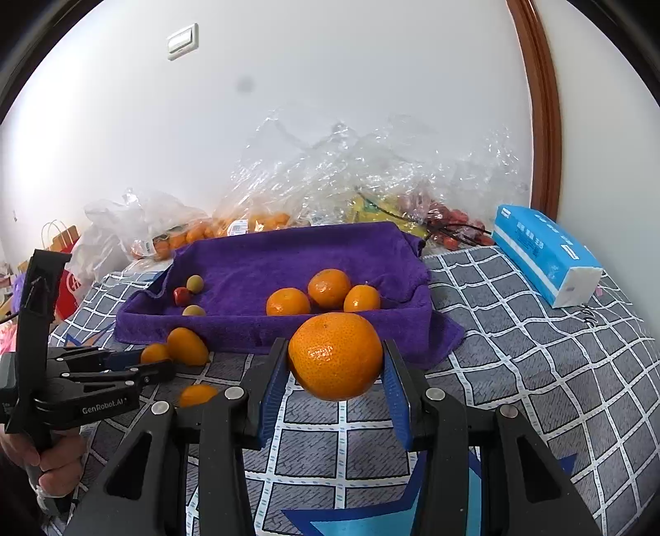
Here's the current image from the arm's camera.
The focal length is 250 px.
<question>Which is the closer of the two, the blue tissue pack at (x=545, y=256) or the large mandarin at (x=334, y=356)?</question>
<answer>The large mandarin</answer>
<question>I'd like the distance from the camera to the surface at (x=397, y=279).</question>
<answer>258 millimetres</answer>
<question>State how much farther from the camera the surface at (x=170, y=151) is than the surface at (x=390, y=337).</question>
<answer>267 millimetres</answer>
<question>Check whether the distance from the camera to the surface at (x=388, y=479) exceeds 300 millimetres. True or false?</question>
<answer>False</answer>
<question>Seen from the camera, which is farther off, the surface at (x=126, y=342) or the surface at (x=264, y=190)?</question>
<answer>The surface at (x=264, y=190)</answer>
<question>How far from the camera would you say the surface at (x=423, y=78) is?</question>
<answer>356 millimetres</answer>
